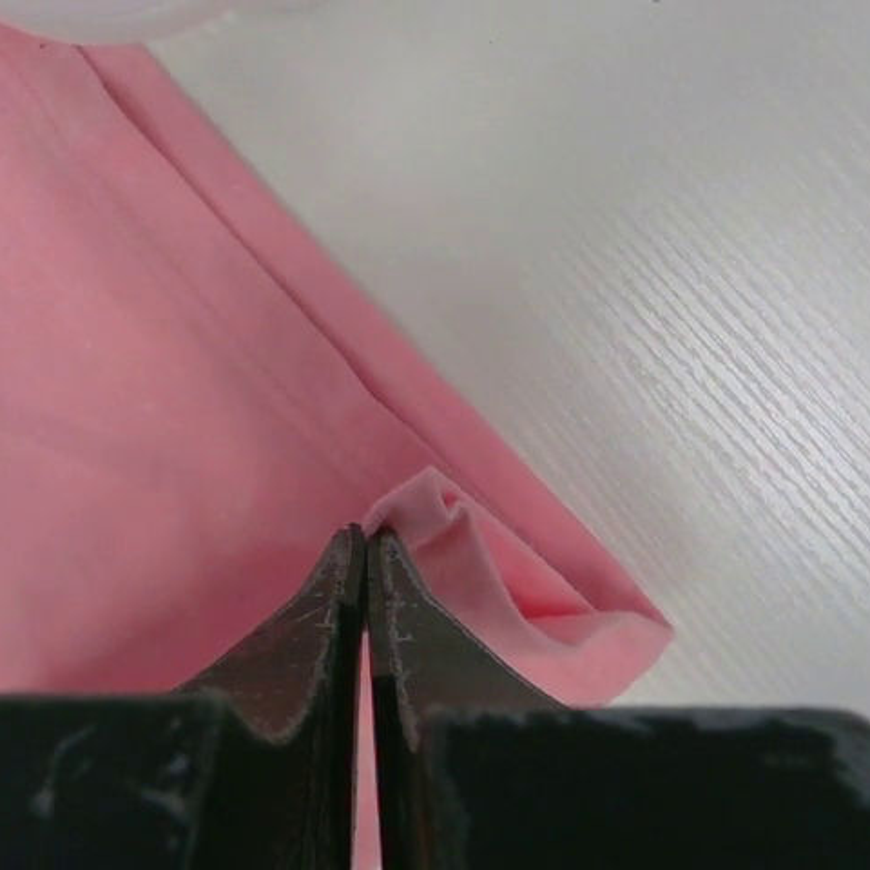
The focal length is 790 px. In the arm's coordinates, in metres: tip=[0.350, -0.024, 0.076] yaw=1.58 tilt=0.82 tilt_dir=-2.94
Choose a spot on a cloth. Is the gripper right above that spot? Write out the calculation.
Cloth: at (22, 394)
Where the gripper would land: (411, 507)
Error right in the image ≈ -0.115 m
Error up in the image ≈ 0.027 m
Image right, in the arm's axes = (cos(yaw), sin(yaw)) = (cos(1.58), sin(1.58)) = (-0.009, 1.000)
Image up, in the arm's axes = (-sin(yaw), cos(yaw)) = (-1.000, -0.009)
Move = error right × image right + error up × image up = -0.115 × (-0.009, 1.000) + 0.027 × (-1.000, -0.009) = (-0.026, -0.115) m
Goal = tip + move = (0.350, -0.024) + (-0.026, -0.115) = (0.324, -0.139) m
Distance to move = √((-0.026)² + (-0.115)²) = 0.118 m
Lined up (within 0.02 m)? 0.118 ≥ 0.02, so no
